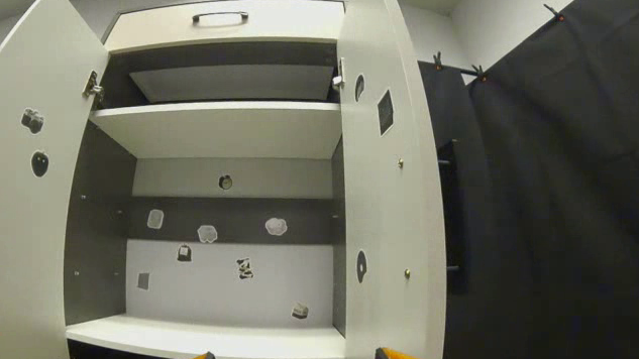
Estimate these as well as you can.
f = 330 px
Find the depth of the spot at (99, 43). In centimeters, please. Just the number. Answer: 47.2
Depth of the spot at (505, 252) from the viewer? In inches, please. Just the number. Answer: 33.2
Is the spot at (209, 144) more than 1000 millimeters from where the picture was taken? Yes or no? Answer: no
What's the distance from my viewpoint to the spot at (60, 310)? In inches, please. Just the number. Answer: 13.8
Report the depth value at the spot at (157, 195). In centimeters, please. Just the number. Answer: 71.1
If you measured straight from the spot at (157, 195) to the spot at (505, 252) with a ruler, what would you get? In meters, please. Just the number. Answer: 0.994
